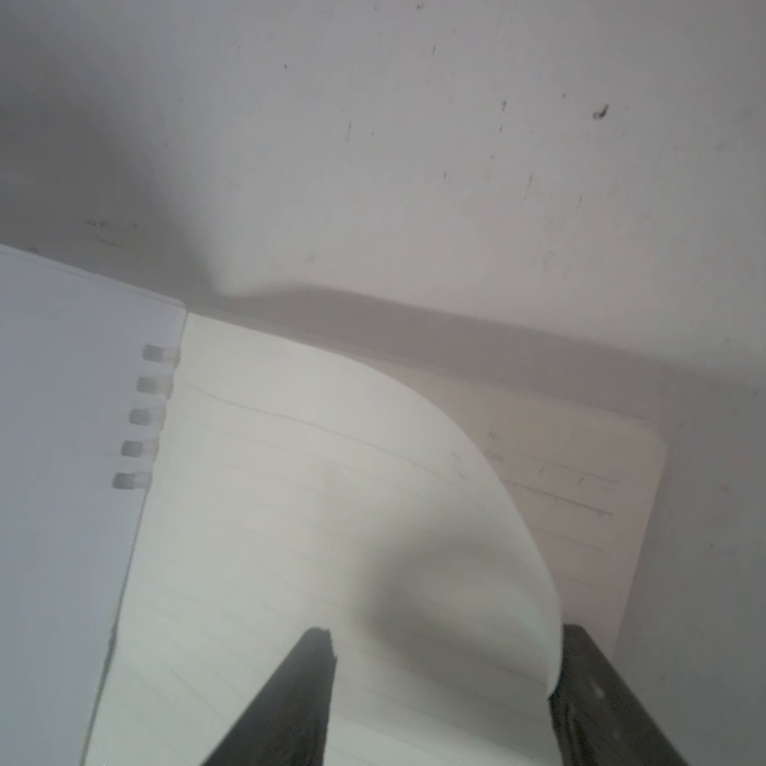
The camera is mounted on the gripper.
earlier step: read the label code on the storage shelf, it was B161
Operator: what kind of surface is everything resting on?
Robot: a scuffed white surface
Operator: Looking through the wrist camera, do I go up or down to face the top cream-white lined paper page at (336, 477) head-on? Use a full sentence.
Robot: To face the top cream-white lined paper page at (336, 477) head-on, the arm should shift in its camera frame up.
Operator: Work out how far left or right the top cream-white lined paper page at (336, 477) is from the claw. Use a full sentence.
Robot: Lining my fingers up with the top cream-white lined paper page at (336, 477) takes a sideways move of 2.0 centimetres to the left.
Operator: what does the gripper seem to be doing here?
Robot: turning a notebook page
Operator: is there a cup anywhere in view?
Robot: no, there's no cup in view.
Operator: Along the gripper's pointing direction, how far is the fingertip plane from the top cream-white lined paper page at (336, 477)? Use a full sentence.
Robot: Ignoring sideways offset, the top cream-white lined paper page at (336, 477) is ahead of the fingertips along the tool axis by 3.1 centimetres.
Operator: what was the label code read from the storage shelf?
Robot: B161
